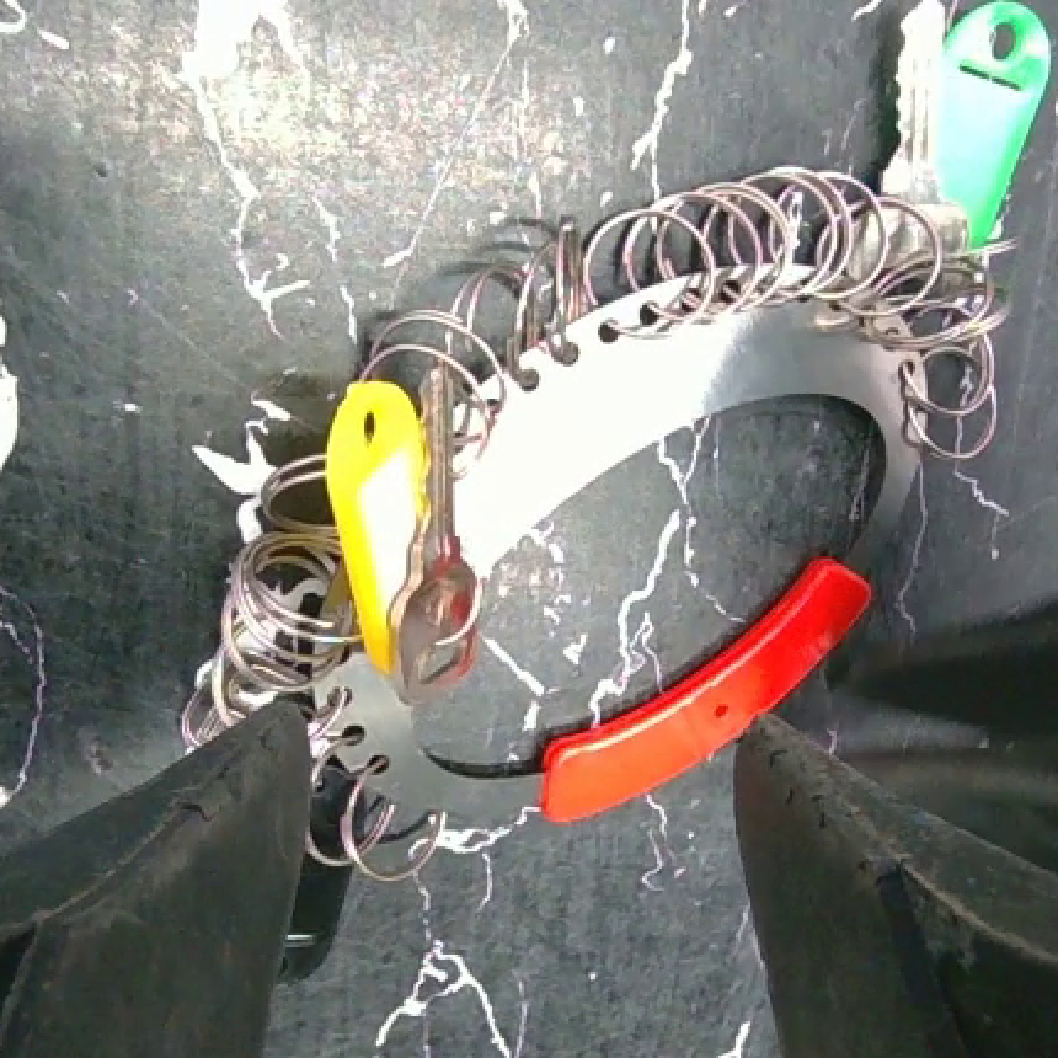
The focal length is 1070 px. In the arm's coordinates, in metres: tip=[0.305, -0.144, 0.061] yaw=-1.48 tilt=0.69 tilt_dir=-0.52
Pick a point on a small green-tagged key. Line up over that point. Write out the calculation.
Small green-tagged key: pixel (992, 92)
Spot straight below the gripper: (440, 653)
Gap right in the image ≈ 0.113 m
Gap up in the image ≈ 0.091 m
Image right, in the arm's axes = (cos(yaw), sin(yaw)) = (cos(-1.48), sin(-1.48)) = (0.091, -0.996)
Image up, in the arm's axes = (-sin(yaw), cos(yaw)) = (0.996, 0.091)
Move = gap right × image right + gap up × image up = 0.113 × (0.091, -0.996) + 0.091 × (0.996, 0.091) = (0.101, -0.104) m
Goal = tip + move = (0.305, -0.144) + (0.101, -0.104) = (0.406, -0.248) m
Length of the move = √(0.101² + (-0.104)²) = 0.145 m
Already lined up (within 0.02 m)? 0.145 ≥ 0.02, so no
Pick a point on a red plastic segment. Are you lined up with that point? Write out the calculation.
Red plastic segment: pixel (616, 761)
Spot straight below the gripper: (440, 653)
Gap right in the image ≈ 0.039 m
Gap up in the image ≈ -0.033 m
Image right, in the arm's axes = (cos(yaw), sin(yaw)) = (cos(-1.48), sin(-1.48)) = (0.091, -0.996)
Image up, in the arm's axes = (-sin(yaw), cos(yaw)) = (0.996, 0.091)
Move = gap right × image right + gap up × image up = 0.039 × (0.091, -0.996) + (-0.033) × (0.996, 0.091) = (-0.029, -0.042) m
Goal = tip + move = (0.305, -0.144) + (-0.029, -0.042) = (0.276, -0.186) m
Length of the move = √((-0.029)² + (-0.042)²) = 0.051 m
Lined up (within 0.02 m)? 0.051 ≥ 0.02, so no
